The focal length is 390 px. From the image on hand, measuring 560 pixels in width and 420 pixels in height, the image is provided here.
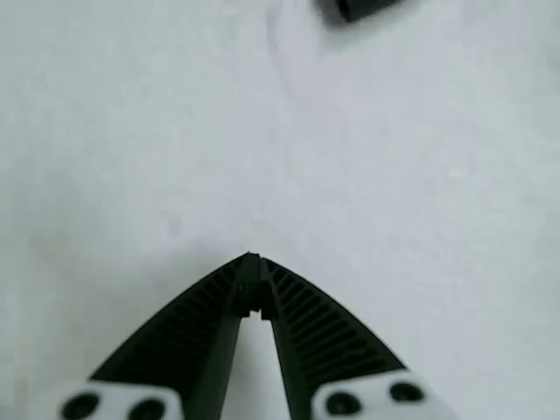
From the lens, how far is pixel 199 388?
3.15 inches

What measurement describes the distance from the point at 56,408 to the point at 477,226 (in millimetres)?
138

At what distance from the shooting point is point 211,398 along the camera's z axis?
88 millimetres

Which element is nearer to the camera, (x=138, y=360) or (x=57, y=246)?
(x=138, y=360)

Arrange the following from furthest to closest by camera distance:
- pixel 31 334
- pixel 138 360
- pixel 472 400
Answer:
pixel 31 334 > pixel 472 400 > pixel 138 360

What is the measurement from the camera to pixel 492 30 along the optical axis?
0.158 m

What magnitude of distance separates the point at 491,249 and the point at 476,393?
0.162ft

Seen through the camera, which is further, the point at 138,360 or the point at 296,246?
the point at 296,246

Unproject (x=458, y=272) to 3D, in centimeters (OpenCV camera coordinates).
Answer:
(6.4, 2.3, 14.3)

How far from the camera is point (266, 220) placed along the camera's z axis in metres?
0.154

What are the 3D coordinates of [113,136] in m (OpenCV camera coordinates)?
(-0.071, -0.031, 0.167)

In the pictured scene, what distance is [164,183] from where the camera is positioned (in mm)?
161

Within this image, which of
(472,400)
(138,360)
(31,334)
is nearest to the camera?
(138,360)

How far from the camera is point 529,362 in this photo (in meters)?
0.135

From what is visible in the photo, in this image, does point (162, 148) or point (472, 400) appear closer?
point (472, 400)

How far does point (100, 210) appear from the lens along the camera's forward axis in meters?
0.162

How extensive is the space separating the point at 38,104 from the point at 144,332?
0.131m

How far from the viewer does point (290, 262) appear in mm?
150

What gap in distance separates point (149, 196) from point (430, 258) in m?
0.112

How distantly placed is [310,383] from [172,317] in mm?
39

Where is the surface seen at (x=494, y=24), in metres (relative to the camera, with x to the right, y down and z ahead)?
(0.086, -0.074, 0.159)

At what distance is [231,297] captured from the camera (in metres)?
0.108

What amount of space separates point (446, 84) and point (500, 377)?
0.358ft
